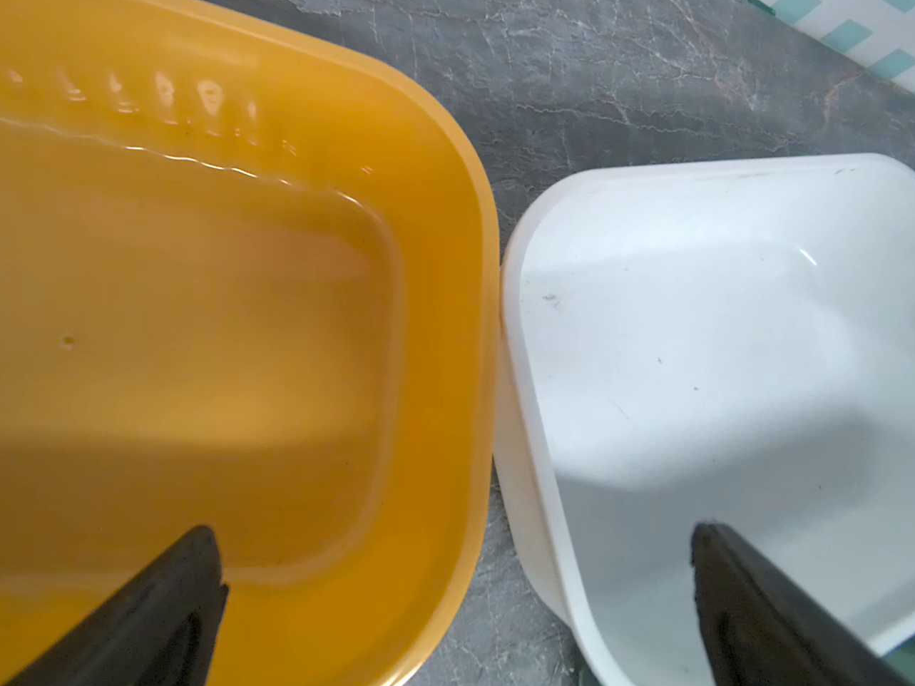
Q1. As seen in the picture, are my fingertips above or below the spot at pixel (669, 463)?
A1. Below

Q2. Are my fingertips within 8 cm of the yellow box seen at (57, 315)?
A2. No

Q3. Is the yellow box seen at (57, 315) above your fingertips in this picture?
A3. Yes

